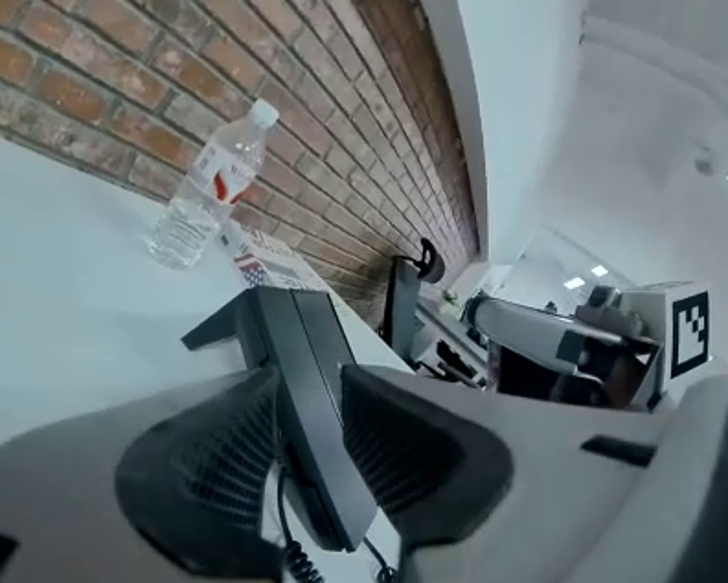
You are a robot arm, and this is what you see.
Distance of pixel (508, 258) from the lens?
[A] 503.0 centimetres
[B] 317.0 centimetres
[B]

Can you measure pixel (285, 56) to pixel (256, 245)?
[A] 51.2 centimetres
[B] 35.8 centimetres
[B]

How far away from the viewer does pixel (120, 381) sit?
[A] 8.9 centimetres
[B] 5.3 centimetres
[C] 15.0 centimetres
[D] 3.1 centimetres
[C]

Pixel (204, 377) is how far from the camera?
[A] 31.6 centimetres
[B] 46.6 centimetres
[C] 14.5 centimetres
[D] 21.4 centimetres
[D]

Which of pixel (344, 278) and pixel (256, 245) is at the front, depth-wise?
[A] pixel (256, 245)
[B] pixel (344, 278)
[A]

